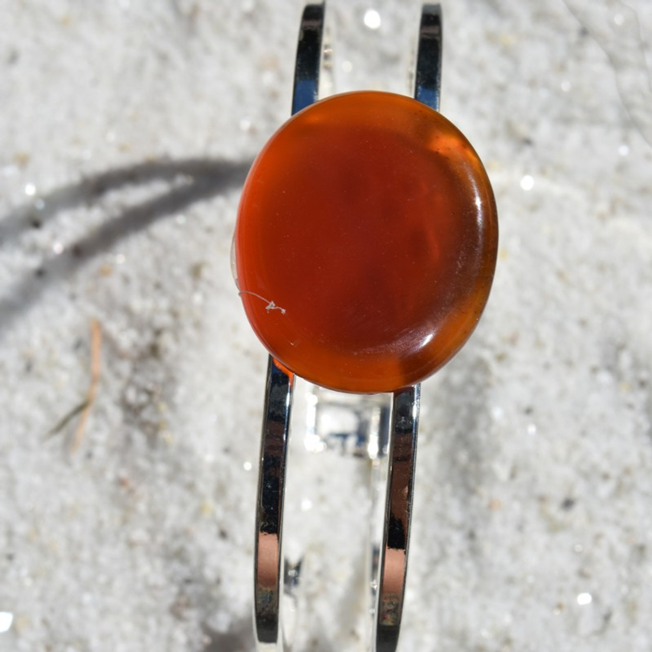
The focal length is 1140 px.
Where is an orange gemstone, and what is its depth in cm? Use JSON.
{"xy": [365, 243], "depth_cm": 10.3}
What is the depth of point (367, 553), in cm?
14.2
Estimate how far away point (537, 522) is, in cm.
14.4
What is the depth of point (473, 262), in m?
0.10
